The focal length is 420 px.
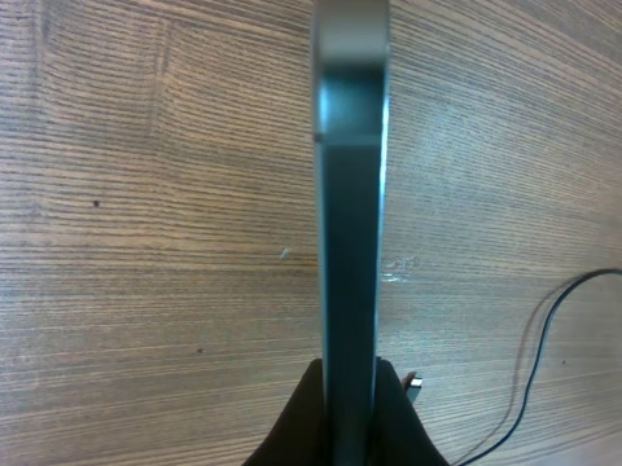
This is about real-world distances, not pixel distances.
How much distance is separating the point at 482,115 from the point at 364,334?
0.647ft

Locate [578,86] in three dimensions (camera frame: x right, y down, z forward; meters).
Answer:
(0.160, -0.088, 0.235)

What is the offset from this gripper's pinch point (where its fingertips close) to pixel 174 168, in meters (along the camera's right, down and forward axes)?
(-0.064, -0.060, 0.085)

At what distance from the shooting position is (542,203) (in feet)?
0.891

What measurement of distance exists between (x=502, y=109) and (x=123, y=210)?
0.197 m

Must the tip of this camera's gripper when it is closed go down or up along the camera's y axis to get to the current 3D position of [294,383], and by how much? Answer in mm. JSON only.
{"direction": "down", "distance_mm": 61}

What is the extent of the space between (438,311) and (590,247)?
0.147 meters

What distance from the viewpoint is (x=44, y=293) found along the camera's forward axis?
18.5 cm

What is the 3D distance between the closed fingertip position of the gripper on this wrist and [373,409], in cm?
2.5

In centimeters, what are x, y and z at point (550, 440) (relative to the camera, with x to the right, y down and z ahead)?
(28.9, 25.2, 47.7)

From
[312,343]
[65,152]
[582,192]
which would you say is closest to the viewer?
[65,152]

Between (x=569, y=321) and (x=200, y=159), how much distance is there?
0.350 metres

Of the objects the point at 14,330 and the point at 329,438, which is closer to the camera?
the point at 329,438

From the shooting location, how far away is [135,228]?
18.5cm

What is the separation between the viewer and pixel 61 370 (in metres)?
0.205

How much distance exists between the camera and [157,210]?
18.5cm

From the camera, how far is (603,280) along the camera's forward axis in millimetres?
347

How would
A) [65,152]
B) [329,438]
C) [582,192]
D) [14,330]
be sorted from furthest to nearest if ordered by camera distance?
[582,192] → [14,330] → [65,152] → [329,438]

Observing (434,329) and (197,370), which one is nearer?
(197,370)

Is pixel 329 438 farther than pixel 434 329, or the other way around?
pixel 434 329

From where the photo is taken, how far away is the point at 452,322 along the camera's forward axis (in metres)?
0.296

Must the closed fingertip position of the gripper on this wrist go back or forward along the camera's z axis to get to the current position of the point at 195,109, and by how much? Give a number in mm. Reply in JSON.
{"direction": "forward", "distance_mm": 77}

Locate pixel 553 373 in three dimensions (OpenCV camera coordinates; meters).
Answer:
(0.243, 0.141, 0.395)

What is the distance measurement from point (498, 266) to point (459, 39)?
0.159 m

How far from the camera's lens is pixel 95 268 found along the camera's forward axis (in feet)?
0.615

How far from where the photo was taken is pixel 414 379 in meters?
0.310

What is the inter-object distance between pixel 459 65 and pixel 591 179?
153mm
